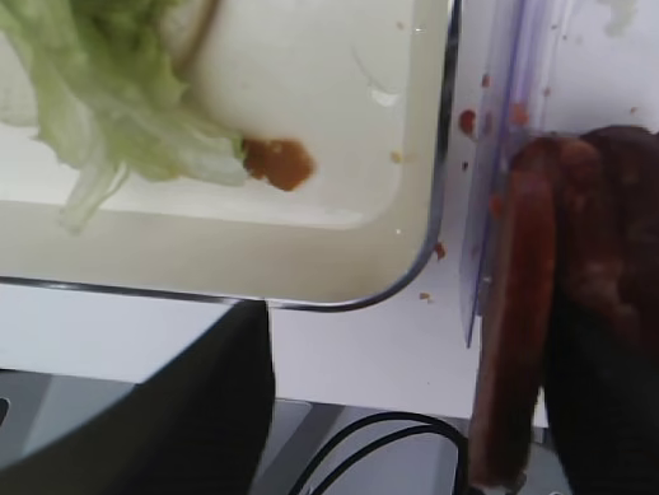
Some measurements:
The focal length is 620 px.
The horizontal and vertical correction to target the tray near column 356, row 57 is 13 millimeters left and 46 millimeters up.
